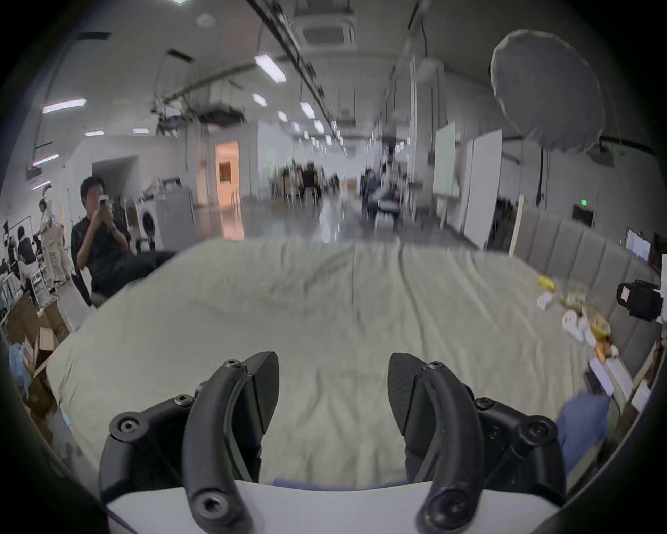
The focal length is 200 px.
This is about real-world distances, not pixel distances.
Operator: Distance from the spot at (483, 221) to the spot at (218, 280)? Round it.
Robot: about 3.4m
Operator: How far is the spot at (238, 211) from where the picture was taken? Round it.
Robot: about 5.1m
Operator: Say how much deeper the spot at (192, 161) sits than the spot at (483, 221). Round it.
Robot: about 2.7m
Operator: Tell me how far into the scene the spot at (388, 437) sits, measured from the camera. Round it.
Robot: about 0.2m
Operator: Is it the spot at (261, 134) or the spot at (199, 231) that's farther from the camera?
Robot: the spot at (261, 134)
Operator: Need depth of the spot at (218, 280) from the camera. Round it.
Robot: about 0.6m
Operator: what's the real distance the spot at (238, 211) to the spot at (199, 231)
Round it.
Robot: about 1.9m
